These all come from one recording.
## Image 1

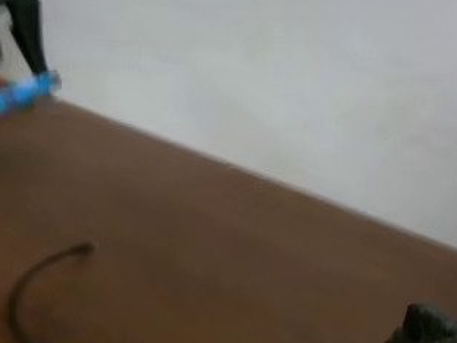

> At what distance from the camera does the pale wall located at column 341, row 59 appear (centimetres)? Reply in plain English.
59.2 centimetres or so.
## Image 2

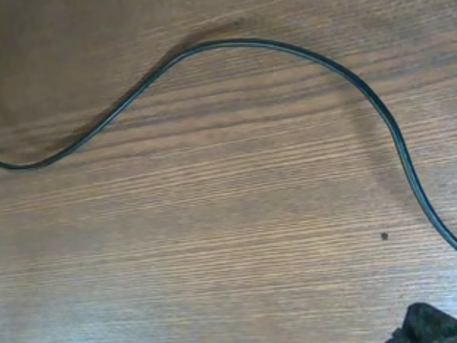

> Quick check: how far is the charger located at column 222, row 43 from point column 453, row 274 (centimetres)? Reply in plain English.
Around 18.5 centimetres, point to point.
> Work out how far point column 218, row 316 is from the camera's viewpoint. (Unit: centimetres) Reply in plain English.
Maybe 31.2 centimetres.
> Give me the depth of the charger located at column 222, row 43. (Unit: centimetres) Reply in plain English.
Around 29.0 centimetres.
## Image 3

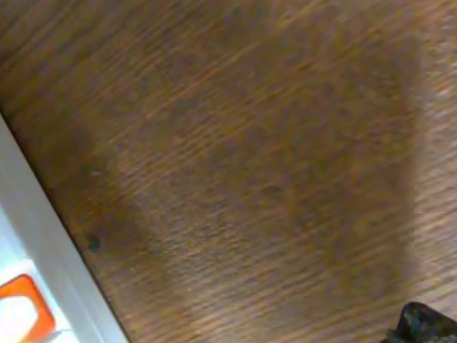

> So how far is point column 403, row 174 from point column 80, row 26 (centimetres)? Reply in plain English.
I'd say 8.6 centimetres.
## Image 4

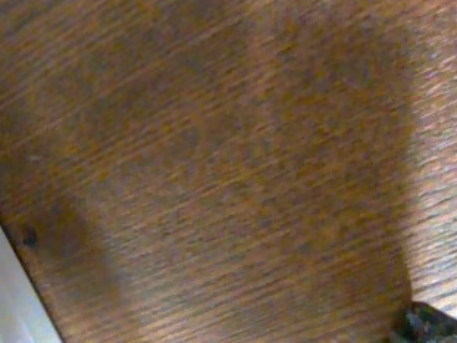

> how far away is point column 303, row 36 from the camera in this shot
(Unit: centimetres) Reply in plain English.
Approximately 9.4 centimetres.
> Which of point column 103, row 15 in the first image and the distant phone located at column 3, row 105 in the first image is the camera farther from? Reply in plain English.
Point column 103, row 15 in the first image is the more distant one.
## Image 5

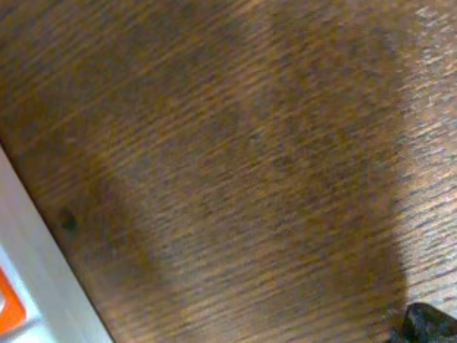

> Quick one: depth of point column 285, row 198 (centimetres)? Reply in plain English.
Roughly 10.3 centimetres from the viewpoint.
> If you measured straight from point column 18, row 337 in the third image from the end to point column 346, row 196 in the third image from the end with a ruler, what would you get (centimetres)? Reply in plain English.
Best guess: 8.6 centimetres.
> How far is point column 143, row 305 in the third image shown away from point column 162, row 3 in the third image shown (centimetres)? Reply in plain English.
About 8.0 centimetres apart.
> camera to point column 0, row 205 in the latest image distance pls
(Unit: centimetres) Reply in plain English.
Depth: 9.8 centimetres.
